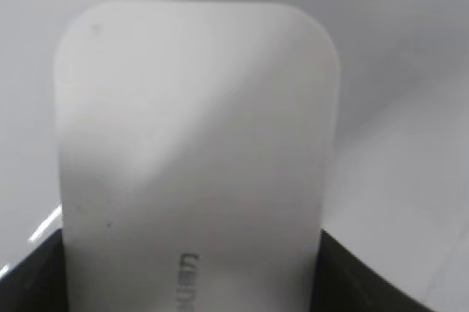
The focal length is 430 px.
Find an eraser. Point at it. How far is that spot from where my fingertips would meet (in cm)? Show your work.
Where the fingertips would meet: pixel (186, 256), depth ≈ 12.1 cm
Eraser: pixel (194, 173), depth ≈ 9.5 cm
Ahead = object depth - fingertip depth = 9.5 - 12.1 = -2.6 cm
Right of the fingertips ≈ 0.2 cm
Down from the fingertips ≈ -2.4 cm
Total distance = sqrt(ahead^2 + right^2 + down^2) = sqrt((-2.6)^2 + 0.2^2 + (-2.4)^2) = 3.5 cm
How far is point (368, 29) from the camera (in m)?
0.193
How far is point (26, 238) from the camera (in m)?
0.227
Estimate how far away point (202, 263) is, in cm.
10.0
